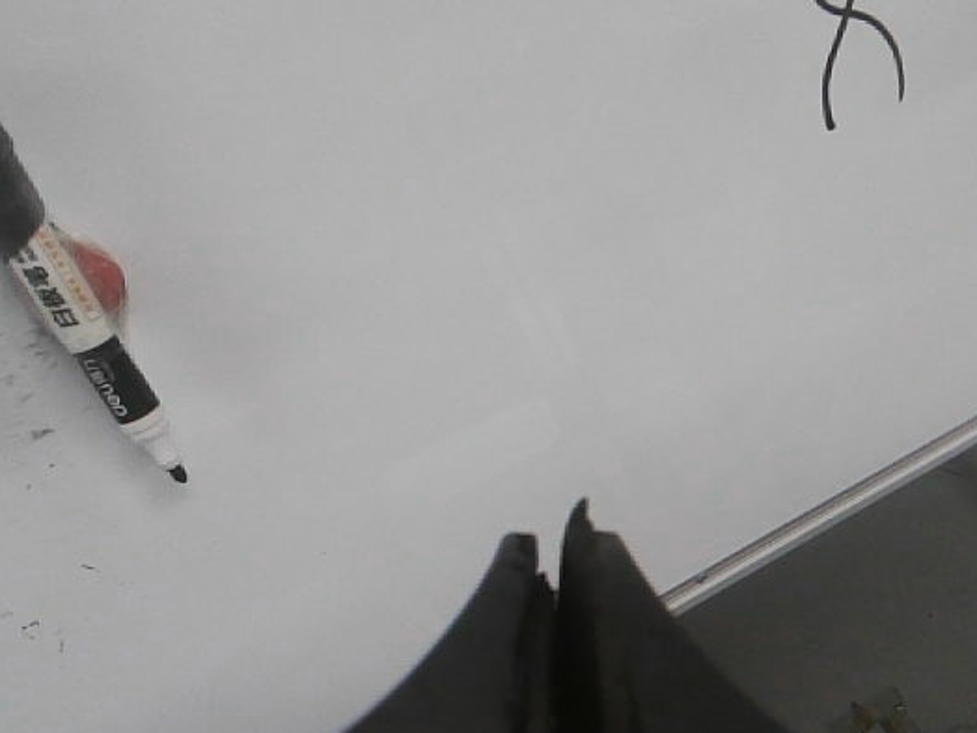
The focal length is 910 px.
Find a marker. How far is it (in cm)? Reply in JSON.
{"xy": [2, 198], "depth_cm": 26.3}
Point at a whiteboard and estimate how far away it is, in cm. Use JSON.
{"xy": [483, 256], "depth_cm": 35.2}
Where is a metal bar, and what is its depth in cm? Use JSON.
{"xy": [968, 433], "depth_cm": 50.5}
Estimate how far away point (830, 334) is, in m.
0.441
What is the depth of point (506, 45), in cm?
32.3
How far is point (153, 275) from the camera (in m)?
0.309
